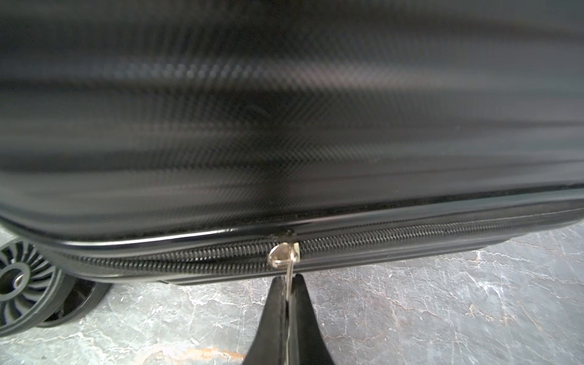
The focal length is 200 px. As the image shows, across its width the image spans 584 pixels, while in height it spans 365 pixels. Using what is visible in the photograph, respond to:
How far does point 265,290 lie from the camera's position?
17.5 cm

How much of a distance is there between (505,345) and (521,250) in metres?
0.109

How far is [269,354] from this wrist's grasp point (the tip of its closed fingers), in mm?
38

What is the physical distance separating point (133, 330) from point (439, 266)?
0.275 m

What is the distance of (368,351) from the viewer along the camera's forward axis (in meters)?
0.163

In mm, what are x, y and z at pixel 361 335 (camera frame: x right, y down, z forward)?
(60, 120, 167)

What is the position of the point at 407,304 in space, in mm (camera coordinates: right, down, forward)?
(108, 106, 185)

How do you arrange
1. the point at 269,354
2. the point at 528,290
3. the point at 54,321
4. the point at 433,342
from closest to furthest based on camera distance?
the point at 269,354, the point at 54,321, the point at 433,342, the point at 528,290

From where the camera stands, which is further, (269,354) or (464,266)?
(464,266)

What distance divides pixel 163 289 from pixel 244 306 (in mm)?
67

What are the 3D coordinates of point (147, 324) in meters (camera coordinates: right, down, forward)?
(-0.105, 0.102, 0.153)

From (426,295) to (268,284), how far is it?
148mm

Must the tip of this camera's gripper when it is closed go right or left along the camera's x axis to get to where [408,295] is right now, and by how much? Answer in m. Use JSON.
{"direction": "right", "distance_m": 0.110}

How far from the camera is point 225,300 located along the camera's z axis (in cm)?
16.8

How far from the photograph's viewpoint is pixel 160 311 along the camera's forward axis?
0.158 meters

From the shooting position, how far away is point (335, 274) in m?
0.190

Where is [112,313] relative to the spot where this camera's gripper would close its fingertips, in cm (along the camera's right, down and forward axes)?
(-13.2, 4.4, 5.8)

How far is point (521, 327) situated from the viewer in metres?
0.187

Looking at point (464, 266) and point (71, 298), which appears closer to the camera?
point (71, 298)

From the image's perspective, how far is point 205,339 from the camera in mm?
153

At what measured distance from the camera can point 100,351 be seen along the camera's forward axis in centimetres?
14.2

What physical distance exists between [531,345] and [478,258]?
7.0cm

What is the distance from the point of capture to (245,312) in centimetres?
16.5

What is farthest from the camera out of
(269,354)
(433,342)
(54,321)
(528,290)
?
(528,290)

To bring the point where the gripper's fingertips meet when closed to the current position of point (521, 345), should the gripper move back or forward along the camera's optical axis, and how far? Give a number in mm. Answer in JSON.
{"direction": "forward", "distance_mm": 84}

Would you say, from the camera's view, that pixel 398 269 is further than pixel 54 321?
Yes

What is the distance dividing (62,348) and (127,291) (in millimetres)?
43
